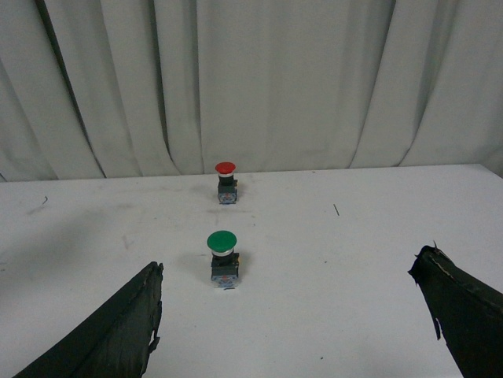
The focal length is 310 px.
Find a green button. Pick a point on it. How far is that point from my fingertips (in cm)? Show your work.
Where the fingertips would meet: at (276, 263), depth ≈ 10.0 cm
Green button: at (222, 240), depth ≈ 40.2 cm
Ahead = object depth − fingertip depth = 40.2 − 10.0 = 30.2 cm
Right of the fingertips ≈ -4.5 cm
Down from the fingertips ≈ 3.9 cm
Distance = √(ahead² + right² + down²) = √(30.2² + (-4.5)² + 3.9²) = 30.8 cm
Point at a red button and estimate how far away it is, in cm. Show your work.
Position in the image: (224, 168)
Edges: (215, 168), (235, 168)
Span in pixels = 235 − 215 = 20 px
Real span ≈ 3.7 cm
Distance = focal length × real span / span in pixels = 310 × 3.7 / 20 = 57.4 cm
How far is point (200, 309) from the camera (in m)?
0.402
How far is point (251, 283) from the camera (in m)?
0.436
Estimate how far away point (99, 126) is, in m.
0.636
